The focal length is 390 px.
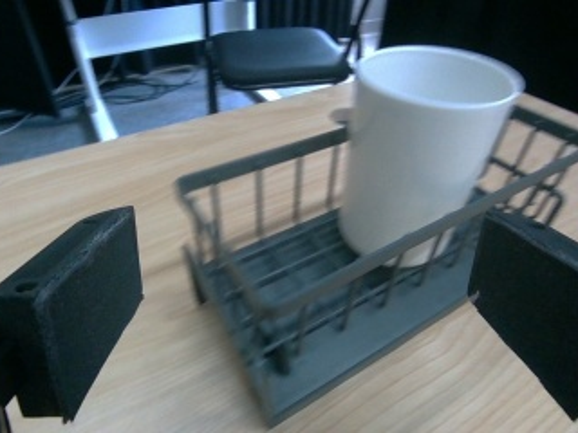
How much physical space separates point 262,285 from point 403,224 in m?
0.082

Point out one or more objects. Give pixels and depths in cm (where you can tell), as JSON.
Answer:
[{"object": "basket", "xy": [266, 298]}, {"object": "white cup", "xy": [418, 152], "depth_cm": 17.5}]

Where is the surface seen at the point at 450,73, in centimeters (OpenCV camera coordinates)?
(8.5, -7.6, 21.1)

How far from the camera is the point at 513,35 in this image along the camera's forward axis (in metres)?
1.299

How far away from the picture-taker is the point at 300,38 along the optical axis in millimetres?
1181

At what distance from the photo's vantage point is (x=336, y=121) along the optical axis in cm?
42.3

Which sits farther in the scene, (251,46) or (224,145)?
(251,46)

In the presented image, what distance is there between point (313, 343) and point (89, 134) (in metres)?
1.650

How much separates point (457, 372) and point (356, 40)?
1.039 metres

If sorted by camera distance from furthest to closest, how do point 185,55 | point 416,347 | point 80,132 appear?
1. point 185,55
2. point 80,132
3. point 416,347

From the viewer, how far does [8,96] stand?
1.449 metres

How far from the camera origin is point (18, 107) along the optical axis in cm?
146.6

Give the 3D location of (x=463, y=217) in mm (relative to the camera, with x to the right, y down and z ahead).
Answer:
(81, 0, 186)

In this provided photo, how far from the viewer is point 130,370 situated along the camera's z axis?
0.729 ft

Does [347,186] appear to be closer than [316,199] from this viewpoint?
Yes

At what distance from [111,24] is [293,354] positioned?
5.488ft

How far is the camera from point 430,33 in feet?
4.553

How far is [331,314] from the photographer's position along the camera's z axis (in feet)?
0.747
